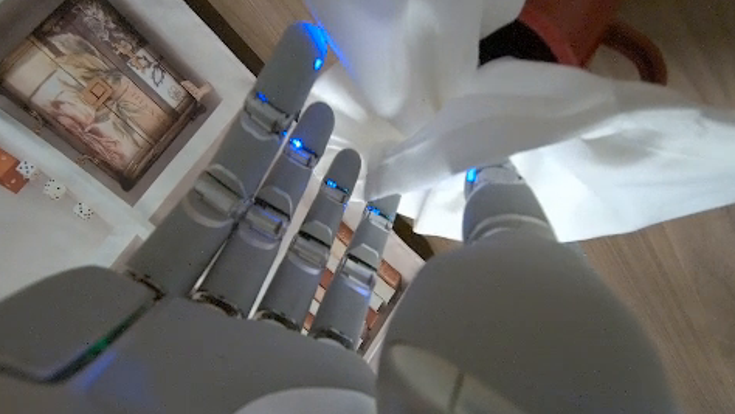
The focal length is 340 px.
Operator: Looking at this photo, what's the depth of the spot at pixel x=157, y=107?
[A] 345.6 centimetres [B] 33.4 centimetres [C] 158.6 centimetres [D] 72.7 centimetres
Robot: B
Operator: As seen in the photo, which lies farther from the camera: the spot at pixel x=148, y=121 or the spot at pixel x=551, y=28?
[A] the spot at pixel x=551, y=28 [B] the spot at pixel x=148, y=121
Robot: B
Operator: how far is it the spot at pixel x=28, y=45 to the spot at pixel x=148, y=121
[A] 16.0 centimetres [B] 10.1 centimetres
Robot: B
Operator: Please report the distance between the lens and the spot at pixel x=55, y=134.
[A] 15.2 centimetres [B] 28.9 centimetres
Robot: B
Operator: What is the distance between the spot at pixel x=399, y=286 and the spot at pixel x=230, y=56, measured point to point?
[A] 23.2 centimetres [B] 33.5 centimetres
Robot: B
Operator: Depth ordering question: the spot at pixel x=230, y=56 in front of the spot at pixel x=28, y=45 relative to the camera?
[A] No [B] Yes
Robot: A
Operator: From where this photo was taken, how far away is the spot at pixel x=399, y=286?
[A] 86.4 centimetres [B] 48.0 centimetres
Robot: B
